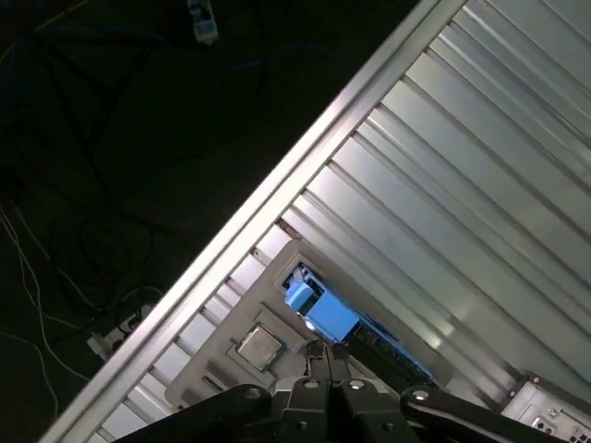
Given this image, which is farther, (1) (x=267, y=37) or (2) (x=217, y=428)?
(1) (x=267, y=37)

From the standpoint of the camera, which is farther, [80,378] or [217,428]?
[80,378]

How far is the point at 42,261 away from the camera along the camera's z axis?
1.18 meters

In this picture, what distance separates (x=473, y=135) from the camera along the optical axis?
0.38 meters

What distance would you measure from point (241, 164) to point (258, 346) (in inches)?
36.00

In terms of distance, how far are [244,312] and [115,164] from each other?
3.343 ft

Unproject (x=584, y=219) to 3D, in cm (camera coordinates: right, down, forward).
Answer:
(30.7, -0.7, 38.3)

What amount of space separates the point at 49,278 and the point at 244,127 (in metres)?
0.81

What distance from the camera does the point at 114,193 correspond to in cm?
118.2

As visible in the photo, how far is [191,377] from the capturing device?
1.171 feet

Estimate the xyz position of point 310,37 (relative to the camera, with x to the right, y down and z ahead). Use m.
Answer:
(0.051, -0.631, 1.214)

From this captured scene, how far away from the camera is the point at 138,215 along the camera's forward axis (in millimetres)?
1184

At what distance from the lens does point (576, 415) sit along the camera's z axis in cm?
31.3

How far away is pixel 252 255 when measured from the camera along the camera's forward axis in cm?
37.2

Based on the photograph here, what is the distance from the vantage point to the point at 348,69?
1223 millimetres

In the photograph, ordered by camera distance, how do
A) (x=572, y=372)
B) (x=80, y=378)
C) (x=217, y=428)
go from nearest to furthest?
(x=217, y=428), (x=572, y=372), (x=80, y=378)

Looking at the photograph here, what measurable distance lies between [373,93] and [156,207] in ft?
3.18

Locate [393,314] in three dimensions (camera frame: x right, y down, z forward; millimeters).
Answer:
(101, 91, 375)

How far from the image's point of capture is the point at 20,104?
1.17 m

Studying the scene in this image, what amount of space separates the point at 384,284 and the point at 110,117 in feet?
3.74

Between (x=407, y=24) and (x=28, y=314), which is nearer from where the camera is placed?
(x=407, y=24)

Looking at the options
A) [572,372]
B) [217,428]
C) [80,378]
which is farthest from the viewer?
[80,378]

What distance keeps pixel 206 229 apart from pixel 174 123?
0.36 meters
